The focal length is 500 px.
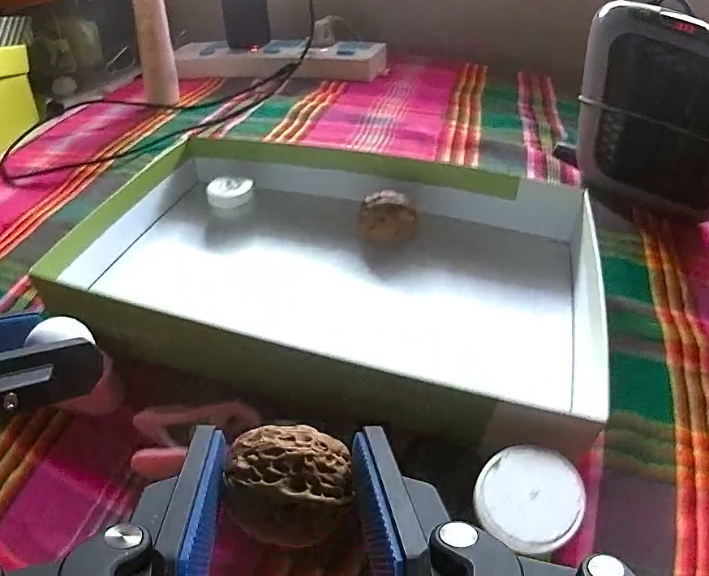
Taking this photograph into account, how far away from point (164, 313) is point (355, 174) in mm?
146

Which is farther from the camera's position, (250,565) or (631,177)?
(631,177)

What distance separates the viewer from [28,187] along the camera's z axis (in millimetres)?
337

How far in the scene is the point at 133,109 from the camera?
445 millimetres

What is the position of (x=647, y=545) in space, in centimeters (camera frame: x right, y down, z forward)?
(10.8, 8.8, 13.8)

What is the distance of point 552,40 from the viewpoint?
533 mm

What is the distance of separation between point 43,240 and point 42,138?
210 mm

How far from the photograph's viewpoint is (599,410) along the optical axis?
142 millimetres

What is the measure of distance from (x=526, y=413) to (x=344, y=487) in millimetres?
69

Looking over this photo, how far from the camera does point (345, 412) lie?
17.7 cm

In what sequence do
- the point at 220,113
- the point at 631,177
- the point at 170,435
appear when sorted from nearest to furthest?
the point at 170,435
the point at 631,177
the point at 220,113

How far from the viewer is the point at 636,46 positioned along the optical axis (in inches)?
9.52

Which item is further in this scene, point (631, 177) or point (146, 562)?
point (631, 177)

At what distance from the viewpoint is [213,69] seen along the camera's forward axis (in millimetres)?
505

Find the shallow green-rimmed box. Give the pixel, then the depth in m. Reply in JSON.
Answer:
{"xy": [255, 352], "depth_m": 0.172}

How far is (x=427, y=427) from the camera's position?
0.166 meters

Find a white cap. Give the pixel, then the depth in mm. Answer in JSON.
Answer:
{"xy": [229, 193], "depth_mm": 270}

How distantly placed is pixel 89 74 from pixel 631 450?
0.665 meters

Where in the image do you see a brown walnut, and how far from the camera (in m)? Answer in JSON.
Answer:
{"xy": [290, 486], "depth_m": 0.102}

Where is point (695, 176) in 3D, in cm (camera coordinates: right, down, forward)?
(22.1, -7.3, 26.1)
